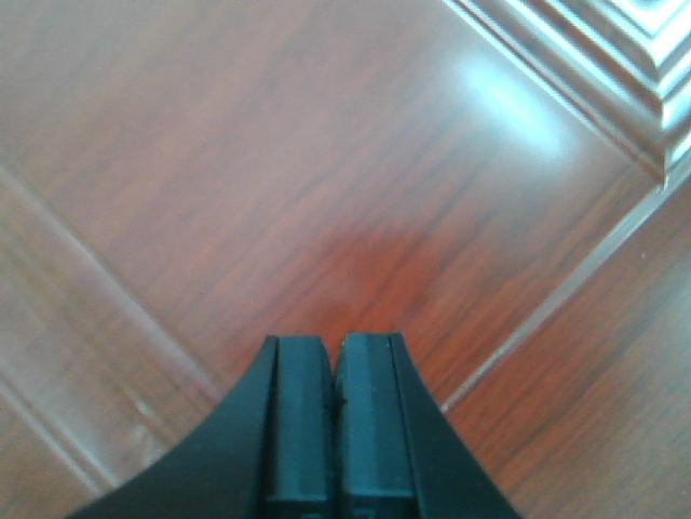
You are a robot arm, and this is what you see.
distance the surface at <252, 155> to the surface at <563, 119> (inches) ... 4.1
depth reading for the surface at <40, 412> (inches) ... 7.3
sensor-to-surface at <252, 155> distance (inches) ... 7.3
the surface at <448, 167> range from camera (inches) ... 7.1
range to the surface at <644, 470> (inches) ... 6.7
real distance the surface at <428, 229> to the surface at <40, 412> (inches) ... 5.8
